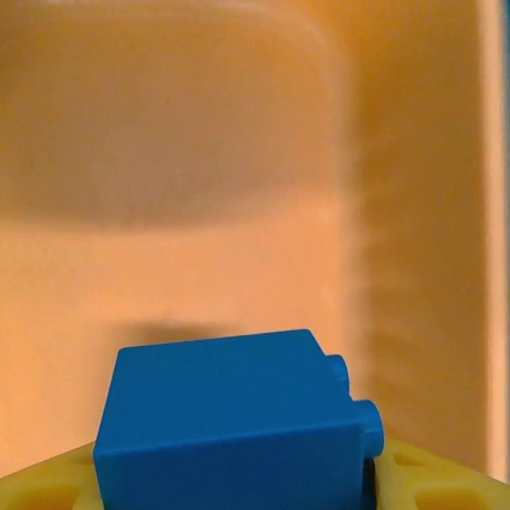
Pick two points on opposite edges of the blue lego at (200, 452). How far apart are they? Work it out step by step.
Real span ≈ 4.3 cm
Endpoints: (93, 452), (380, 452)
Apparent span = 380 - 93 = 287 px
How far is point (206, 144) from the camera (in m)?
0.162
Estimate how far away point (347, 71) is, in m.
0.162
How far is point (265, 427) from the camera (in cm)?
6.4
